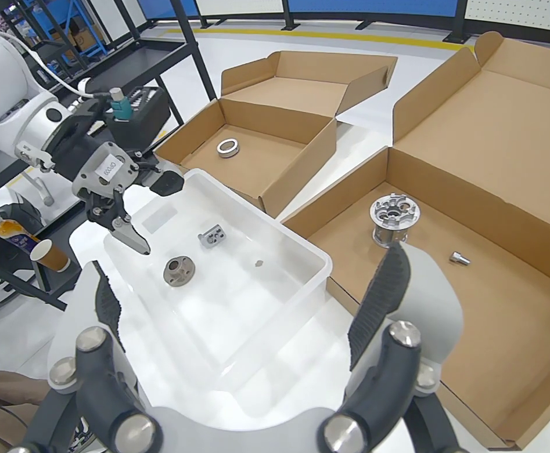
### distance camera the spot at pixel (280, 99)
60.1 centimetres.

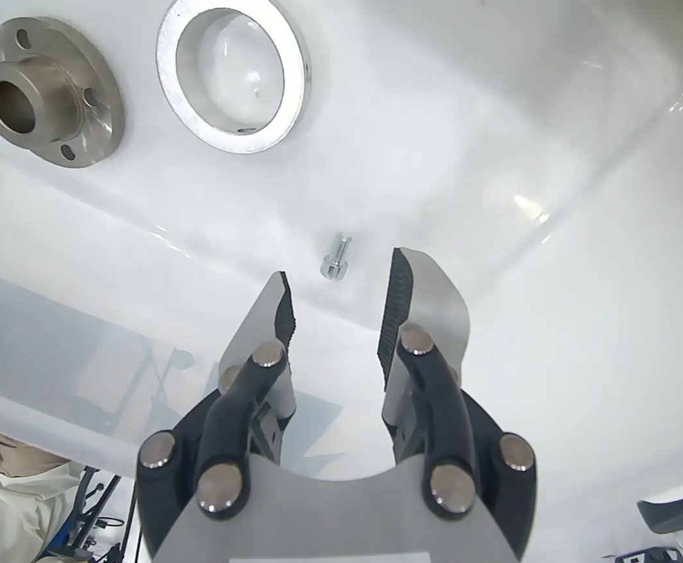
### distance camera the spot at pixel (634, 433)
25.5 centimetres.

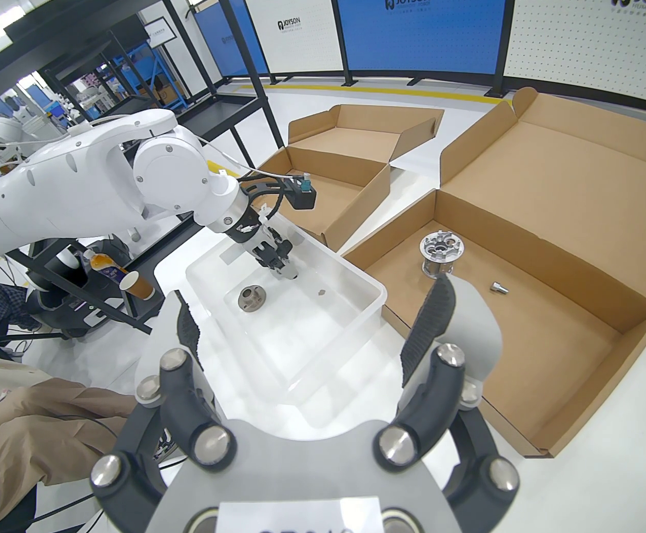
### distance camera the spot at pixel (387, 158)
50.5 centimetres.

